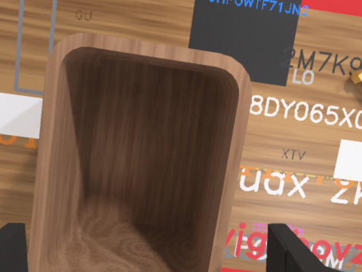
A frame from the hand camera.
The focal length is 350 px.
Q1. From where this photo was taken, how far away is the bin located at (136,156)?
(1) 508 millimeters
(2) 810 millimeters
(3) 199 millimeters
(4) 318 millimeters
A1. (3) 199 millimeters

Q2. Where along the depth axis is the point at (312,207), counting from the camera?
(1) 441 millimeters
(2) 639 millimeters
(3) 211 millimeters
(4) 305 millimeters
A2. (3) 211 millimeters

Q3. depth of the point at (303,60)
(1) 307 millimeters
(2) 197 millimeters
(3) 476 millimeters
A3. (2) 197 millimeters

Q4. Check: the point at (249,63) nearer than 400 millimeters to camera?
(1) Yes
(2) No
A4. (1) Yes

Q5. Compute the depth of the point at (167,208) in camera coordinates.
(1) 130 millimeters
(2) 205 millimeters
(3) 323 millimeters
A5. (2) 205 millimeters

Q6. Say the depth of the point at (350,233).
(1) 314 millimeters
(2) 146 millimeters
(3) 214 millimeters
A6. (3) 214 millimeters

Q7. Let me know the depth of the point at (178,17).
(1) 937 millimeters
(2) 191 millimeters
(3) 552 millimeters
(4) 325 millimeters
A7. (2) 191 millimeters

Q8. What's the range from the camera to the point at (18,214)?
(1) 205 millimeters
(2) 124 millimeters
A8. (1) 205 millimeters

